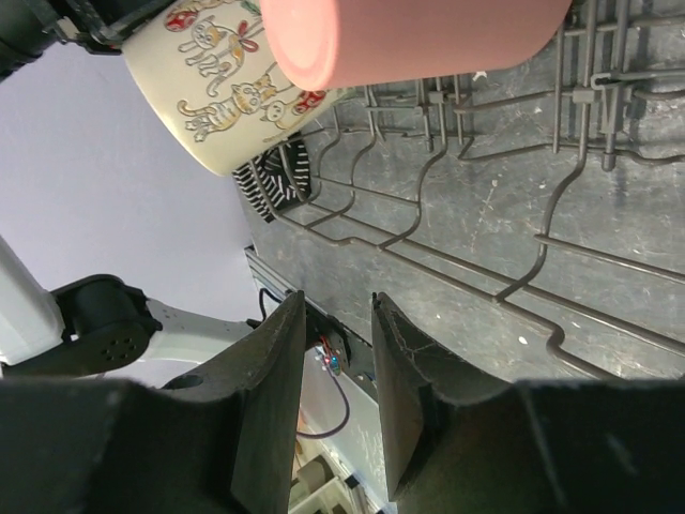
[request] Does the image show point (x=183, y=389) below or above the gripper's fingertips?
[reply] Below
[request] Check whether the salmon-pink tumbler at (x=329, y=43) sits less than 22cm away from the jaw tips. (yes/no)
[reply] Yes
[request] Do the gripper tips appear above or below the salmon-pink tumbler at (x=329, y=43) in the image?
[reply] Below
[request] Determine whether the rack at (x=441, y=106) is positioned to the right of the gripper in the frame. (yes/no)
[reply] Yes
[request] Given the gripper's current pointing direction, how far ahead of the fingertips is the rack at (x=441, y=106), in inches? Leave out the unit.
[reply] 7.6
